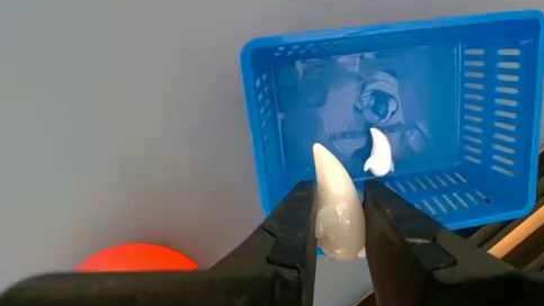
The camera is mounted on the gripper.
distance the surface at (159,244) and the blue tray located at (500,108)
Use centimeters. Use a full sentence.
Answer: The blue tray located at (500,108) lies at a distance from the surface at (159,244) of about 22.8 cm.
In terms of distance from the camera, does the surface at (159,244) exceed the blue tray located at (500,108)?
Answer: Yes
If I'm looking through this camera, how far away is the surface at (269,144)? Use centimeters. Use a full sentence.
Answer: Measured from the camera, the surface at (269,144) is 19.5 cm away.
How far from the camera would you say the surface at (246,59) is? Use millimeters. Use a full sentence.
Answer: The camera is separated from the surface at (246,59) by 162 mm.
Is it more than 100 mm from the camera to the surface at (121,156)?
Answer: Yes
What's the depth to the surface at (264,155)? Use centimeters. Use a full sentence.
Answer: From the viewpoint of this photo, the surface at (264,155) is 17.8 cm away.
